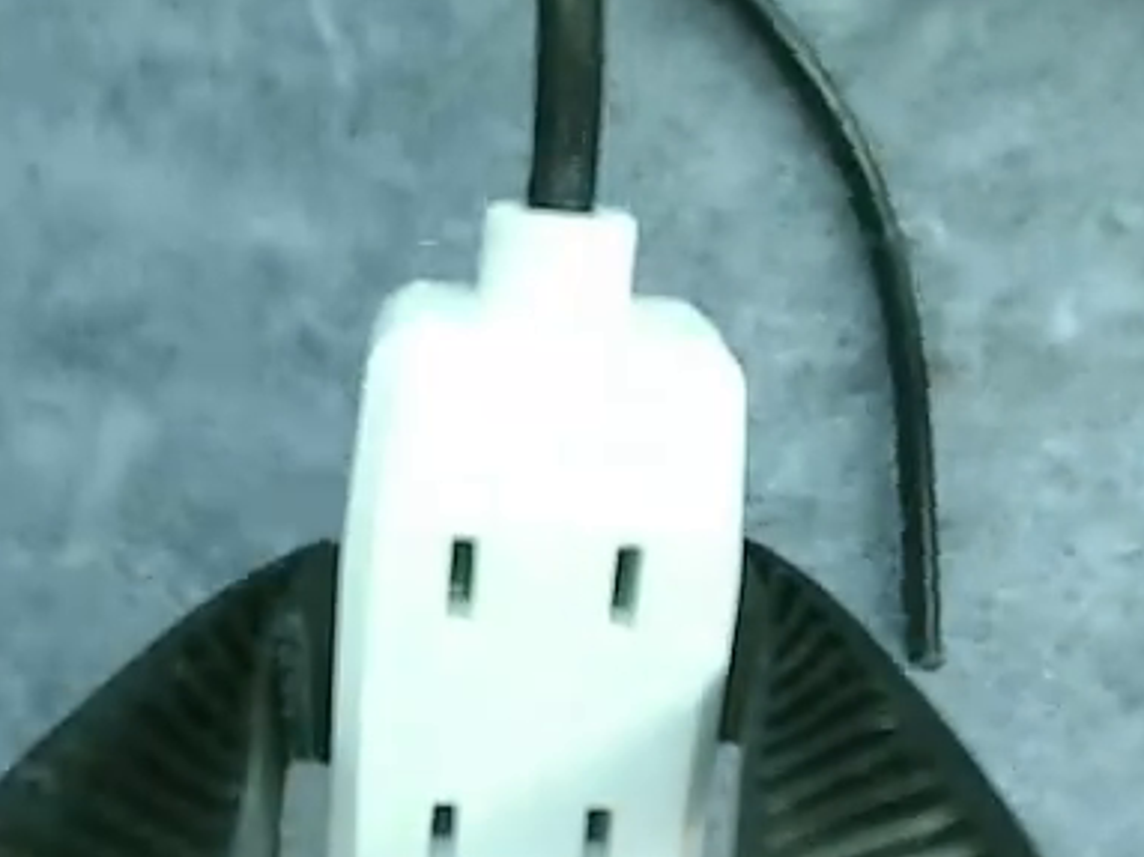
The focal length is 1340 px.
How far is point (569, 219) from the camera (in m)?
0.10
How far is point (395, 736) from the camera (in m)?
0.11
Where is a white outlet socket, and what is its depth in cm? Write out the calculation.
Pixel: (533, 613)
Edge pixels: (342, 555), (738, 583)
Apparent size = √((738 − 342)² + (583 − 555)²) = 397 px
Real size ≈ 3.2 cm
Depth = focal length × real size ÷ apparent size = 1340 × 3.2 ÷ 397 = 10.8 cm
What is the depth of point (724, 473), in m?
0.11
